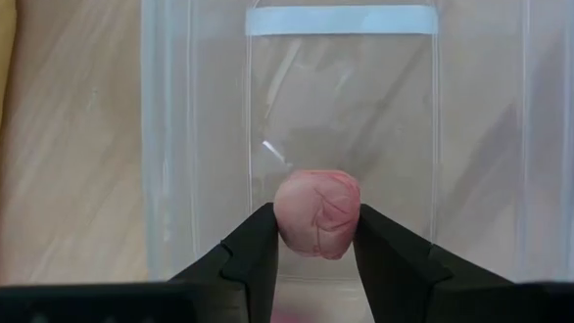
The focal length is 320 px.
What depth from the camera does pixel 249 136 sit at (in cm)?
14.0

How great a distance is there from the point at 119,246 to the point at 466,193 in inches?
6.14

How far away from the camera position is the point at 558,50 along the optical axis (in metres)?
0.13

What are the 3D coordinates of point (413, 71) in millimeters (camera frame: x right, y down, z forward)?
(54, -38, 135)

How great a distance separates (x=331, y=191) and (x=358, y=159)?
0.05 metres

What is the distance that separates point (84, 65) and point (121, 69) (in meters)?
0.02

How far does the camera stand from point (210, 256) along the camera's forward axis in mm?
68

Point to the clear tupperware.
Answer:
(341, 103)

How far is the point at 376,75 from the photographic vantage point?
0.14 m

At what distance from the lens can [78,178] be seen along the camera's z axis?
0.14 m

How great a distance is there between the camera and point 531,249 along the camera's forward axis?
133 millimetres

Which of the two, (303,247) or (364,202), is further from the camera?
(364,202)

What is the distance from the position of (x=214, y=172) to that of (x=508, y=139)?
0.418 ft

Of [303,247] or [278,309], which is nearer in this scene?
[303,247]

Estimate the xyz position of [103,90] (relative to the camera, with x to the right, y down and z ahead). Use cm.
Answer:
(-8.3, -3.2, 14.4)

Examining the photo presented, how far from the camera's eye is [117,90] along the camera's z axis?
0.471 ft

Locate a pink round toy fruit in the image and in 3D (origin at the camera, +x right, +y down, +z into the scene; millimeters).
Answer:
[315,213], at (8, 15, 91)

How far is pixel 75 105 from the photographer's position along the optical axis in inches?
5.70
